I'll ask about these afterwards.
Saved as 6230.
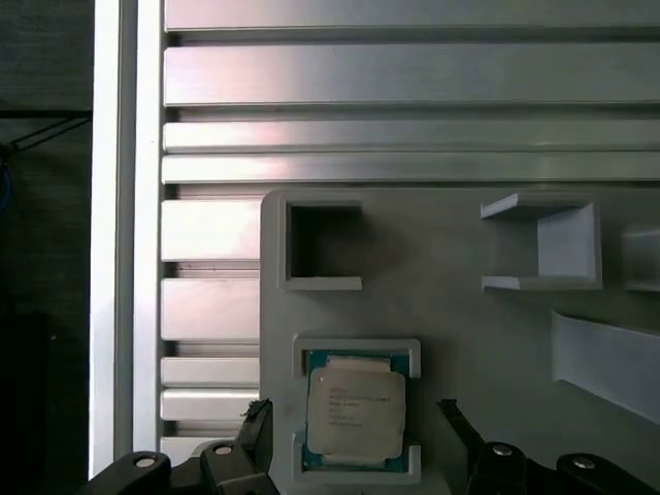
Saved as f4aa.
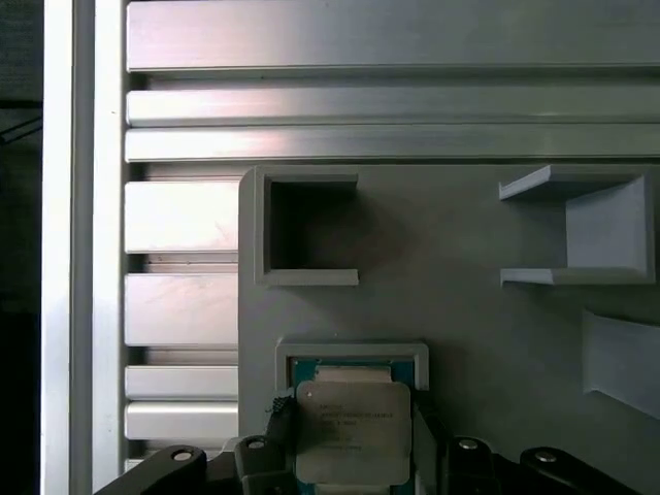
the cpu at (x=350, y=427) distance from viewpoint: 15 centimetres
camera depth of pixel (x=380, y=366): 16 centimetres
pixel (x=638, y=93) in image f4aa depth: 17 centimetres
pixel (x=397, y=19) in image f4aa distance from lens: 18 centimetres
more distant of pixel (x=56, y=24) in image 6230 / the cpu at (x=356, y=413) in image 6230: Pixel (x=56, y=24) in image 6230
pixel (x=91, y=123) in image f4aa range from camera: 18 centimetres
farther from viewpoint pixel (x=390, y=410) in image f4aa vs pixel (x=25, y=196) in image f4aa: Pixel (x=25, y=196) in image f4aa
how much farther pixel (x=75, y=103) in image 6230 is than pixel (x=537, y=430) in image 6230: 90 centimetres
